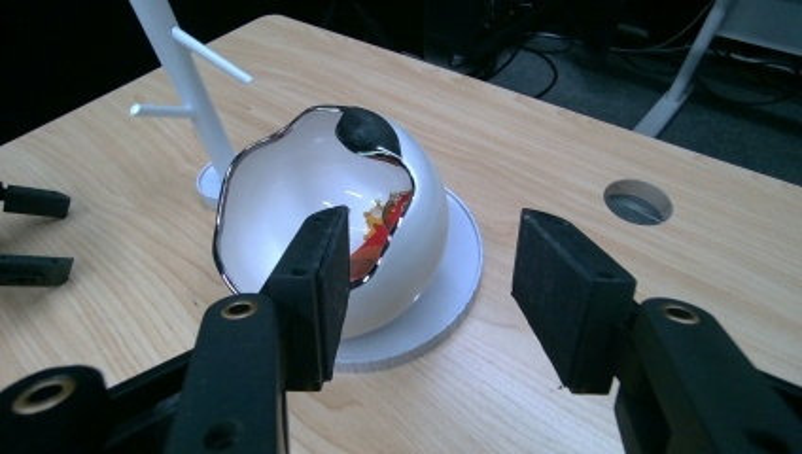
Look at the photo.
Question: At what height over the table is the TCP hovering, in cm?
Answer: 15.4 cm

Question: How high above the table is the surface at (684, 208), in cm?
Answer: 0.0 cm

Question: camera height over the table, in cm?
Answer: 24.5 cm

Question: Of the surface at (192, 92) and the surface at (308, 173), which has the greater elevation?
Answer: the surface at (192, 92)

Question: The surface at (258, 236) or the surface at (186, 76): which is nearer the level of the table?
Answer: the surface at (258, 236)

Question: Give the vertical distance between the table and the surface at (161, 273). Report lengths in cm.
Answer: 0.0 cm

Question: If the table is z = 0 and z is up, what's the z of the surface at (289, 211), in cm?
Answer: 4.9 cm

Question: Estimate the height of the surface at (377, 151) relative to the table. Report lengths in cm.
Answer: 11.8 cm

